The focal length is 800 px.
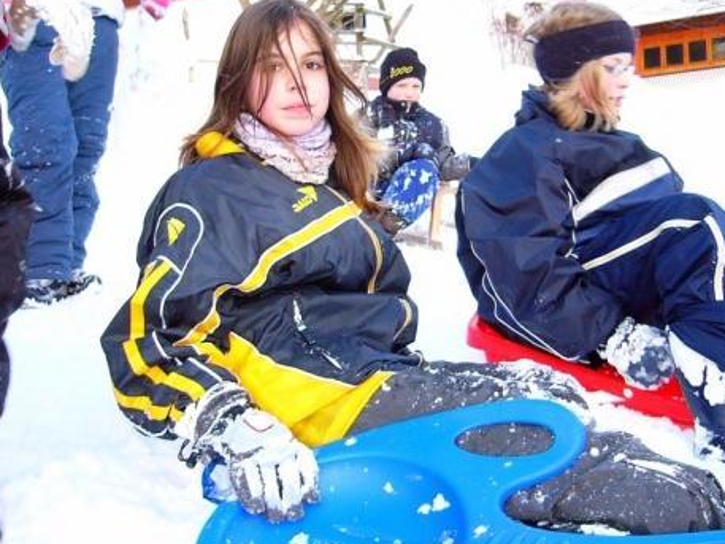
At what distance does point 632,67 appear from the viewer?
210 centimetres

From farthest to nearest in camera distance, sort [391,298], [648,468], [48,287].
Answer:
[48,287] → [391,298] → [648,468]

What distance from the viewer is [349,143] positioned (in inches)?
67.0

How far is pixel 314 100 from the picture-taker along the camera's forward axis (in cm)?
159

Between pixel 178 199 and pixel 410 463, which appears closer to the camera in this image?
pixel 410 463

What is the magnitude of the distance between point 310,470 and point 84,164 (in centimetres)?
198

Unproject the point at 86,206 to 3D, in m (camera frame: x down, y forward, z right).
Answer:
(-0.23, 2.78, -0.95)

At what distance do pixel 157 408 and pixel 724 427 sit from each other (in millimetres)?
1095

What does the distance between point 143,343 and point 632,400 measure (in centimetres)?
112

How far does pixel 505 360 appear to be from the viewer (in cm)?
198

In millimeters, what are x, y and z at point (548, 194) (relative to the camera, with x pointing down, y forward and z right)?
(-178, 1824, 426)

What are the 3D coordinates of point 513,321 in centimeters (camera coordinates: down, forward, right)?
(12, 190, 36)

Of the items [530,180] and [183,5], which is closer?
[530,180]

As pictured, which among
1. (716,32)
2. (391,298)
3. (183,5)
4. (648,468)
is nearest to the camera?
(648,468)

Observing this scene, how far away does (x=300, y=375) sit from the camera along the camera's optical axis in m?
1.34

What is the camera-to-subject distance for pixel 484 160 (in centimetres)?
198

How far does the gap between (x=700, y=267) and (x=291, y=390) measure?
36.1 inches

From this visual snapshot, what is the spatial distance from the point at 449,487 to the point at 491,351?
971 millimetres

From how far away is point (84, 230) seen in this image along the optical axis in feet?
9.25

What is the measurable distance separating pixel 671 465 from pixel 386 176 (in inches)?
127

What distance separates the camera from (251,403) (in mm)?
1189

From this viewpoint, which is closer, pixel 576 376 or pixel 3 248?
pixel 3 248

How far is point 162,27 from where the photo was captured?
9789 mm
